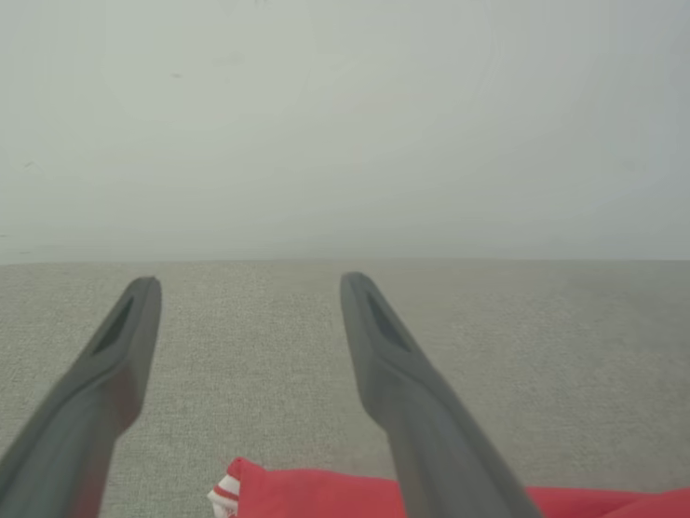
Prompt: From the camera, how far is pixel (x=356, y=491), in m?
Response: It's 0.252 metres away.

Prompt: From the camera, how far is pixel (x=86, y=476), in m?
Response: It's 0.059 metres away.

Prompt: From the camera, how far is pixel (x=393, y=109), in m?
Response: It's 0.621 metres away.

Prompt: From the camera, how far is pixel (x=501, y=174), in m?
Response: It's 0.701 metres away.

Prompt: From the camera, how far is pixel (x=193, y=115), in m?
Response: It's 0.573 metres away.

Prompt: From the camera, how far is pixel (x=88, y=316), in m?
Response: It's 0.360 metres away.

